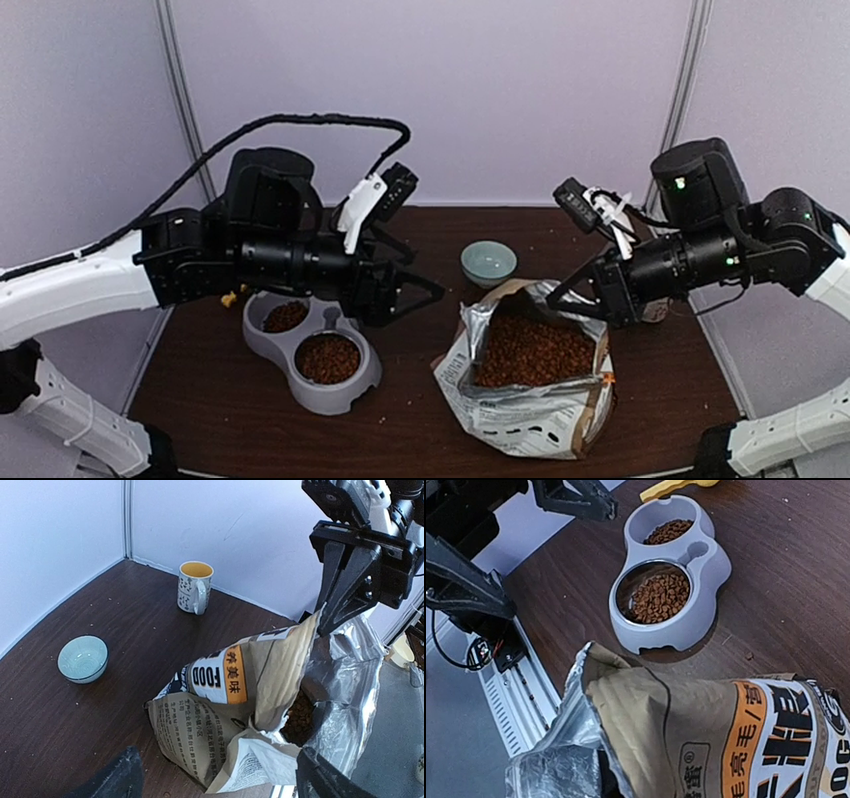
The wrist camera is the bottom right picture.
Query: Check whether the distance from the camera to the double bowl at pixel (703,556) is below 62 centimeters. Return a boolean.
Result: true
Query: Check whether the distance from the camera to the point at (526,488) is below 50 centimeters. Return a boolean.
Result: true
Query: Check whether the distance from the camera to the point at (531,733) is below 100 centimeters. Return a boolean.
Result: true
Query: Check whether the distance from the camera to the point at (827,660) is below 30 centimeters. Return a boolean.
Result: false
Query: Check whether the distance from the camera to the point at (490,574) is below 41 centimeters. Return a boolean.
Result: false
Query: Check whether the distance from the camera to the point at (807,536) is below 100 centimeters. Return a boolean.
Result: true
